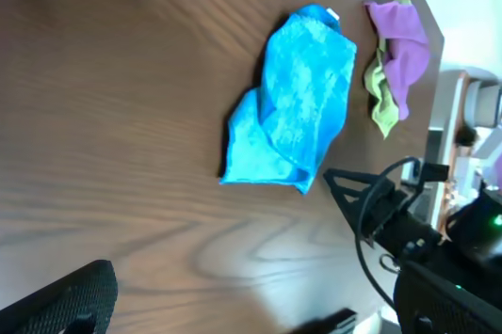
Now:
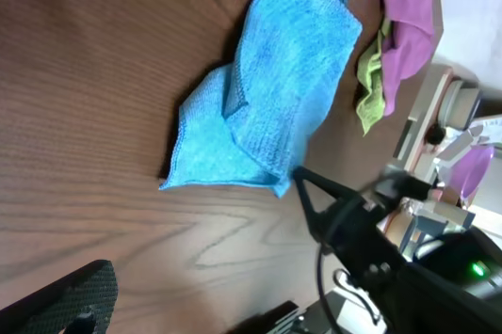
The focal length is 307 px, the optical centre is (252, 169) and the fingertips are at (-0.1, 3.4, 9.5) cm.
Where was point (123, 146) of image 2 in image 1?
[192, 153]
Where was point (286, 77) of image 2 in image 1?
[303, 93]
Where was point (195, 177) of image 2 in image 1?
[244, 176]
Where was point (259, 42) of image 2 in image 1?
[278, 69]
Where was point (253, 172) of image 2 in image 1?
[287, 172]
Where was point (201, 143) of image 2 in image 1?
[246, 146]
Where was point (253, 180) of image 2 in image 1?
[288, 179]
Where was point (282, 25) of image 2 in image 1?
[293, 55]
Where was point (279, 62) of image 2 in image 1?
[295, 82]
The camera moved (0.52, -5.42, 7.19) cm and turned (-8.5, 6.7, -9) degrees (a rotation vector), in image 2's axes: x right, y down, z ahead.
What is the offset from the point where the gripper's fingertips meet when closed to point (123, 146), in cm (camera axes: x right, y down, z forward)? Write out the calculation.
Match in image 1: (192, 153)
Lens distortion: small
With the camera's turn undone = (192, 153) rotated by (8.5, -6.7, 9) degrees = (159, 93)
Shift in y = 93 - 146 = -53 px
Pixels from centre = 93 - 169 = -76 px
Depth = (focal length * move down - pixels from centre * move ahead) / shift = (307 * (-5.42) - (-76) * 7.19) / (-53) = (-1663.94 - (-546.44)) / (-53) = -1117.5 / (-53) = 21.1 cm
Right of the camera = (x - centre x) * depth / focal length = (123 - 252) * 21.1 / 307 = -8.9 cm
Down from the camera = (y - centre y) * depth / focal length = (146 - 169) * 21.1 / 307 = -1.6 cm
From the fingertips = (right, down, depth) - fingertips = (-8.9, -1.6, 21.1) - (-0.1, 3.4, 9.5) = (-8.8, -5.0, 11.6) cm
Is that point where the fingertips would close? no
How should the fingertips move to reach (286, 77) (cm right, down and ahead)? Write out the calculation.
Match in image 1: (303, 93)
Lens distortion: small
With the camera's turn undone = (303, 93) rotated by (8.5, -6.7, 9) degrees = (283, 51)
Shift in y = 51 - 77 = -26 px
Pixels from centre = 51 - 169 = -118 px
Depth = (focal length * move down - pixels from centre * move ahead) / shift = (307 * (-5.42) - (-118) * 7.19) / (-26) = (-1663.94 - (-848.42)) / (-26) = -815.52 / (-26) = 31.4 cm
Right of the camera = (x - centre x) * depth / focal length = (286 - 252) * 31.4 / 307 = 3.5 cm
Down from the camera = (y - centre y) * depth / focal length = (77 - 169) * 31.4 / 307 = -9.4 cm
From the fingertips = (right, down, depth) - fingertips = (3.5, -9.4, 31.4) - (-0.1, 3.4, 9.5) = (3.6, -12.8, 21.9) cm
Is that point where the fingertips would close? no
